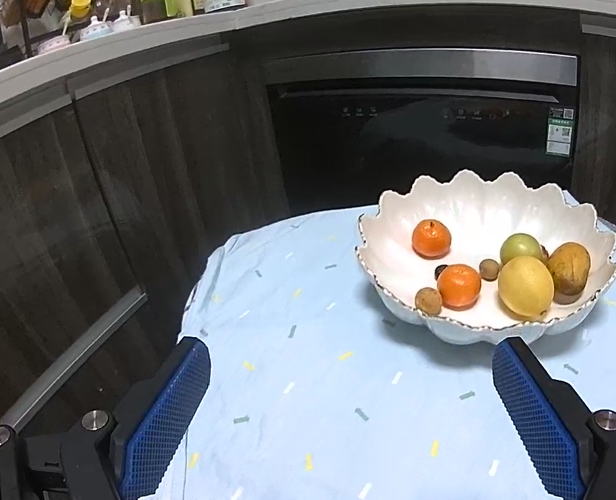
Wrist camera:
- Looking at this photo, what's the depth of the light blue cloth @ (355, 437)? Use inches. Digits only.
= 11.1
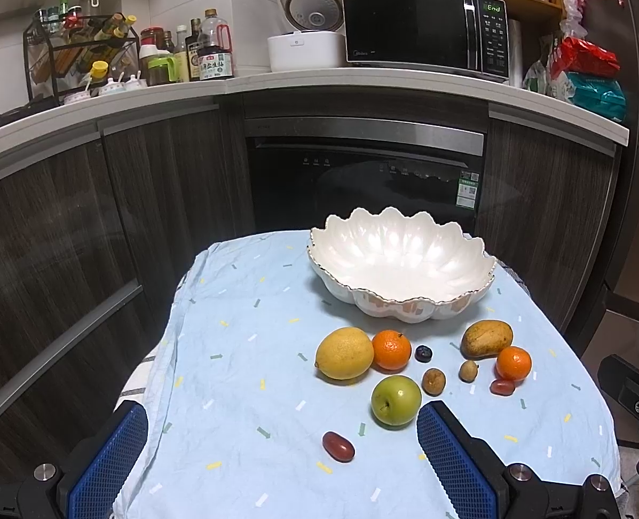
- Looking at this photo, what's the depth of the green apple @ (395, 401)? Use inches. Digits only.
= 10.7
